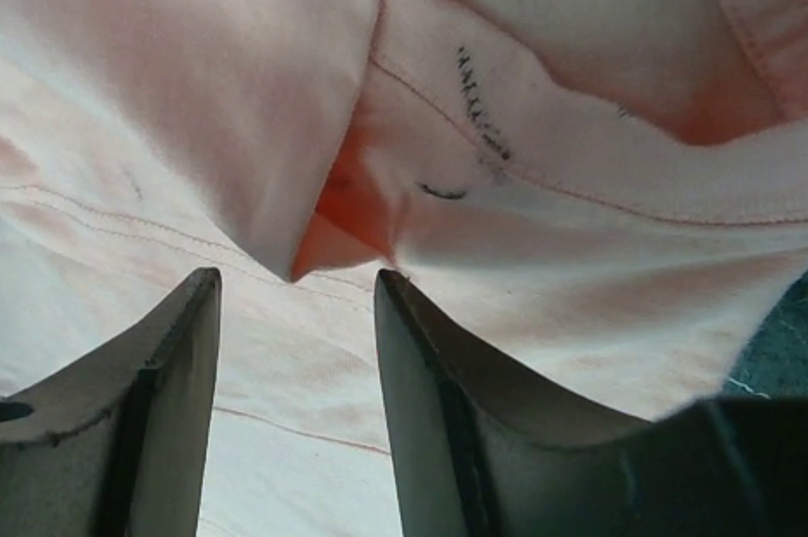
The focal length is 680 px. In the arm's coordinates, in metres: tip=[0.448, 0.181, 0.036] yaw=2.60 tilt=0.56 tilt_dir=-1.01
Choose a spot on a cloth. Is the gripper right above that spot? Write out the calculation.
Cloth: pixel (495, 35)
Spot straight below the gripper: (335, 234)
Error right in the picture ≈ 0.030 m
Error up in the picture ≈ 0.055 m
Picture right, in the arm's axes = (cos(yaw), sin(yaw)) = (cos(2.60), sin(2.60)) = (-0.857, 0.516)
Picture up, in the arm's axes = (-sin(yaw), cos(yaw)) = (-0.516, -0.857)
Move = error right × picture right + error up × picture up = 0.030 × (-0.857, 0.516) + 0.055 × (-0.516, -0.857) = (-0.054, -0.032) m
Target = tip + move = (0.448, 0.181) + (-0.054, -0.032) = (0.394, 0.149) m
Distance to move = √((-0.054)² + (-0.032)²) = 0.063 m
Lined up (within 0.02 m)? 0.063 ≥ 0.02, so no
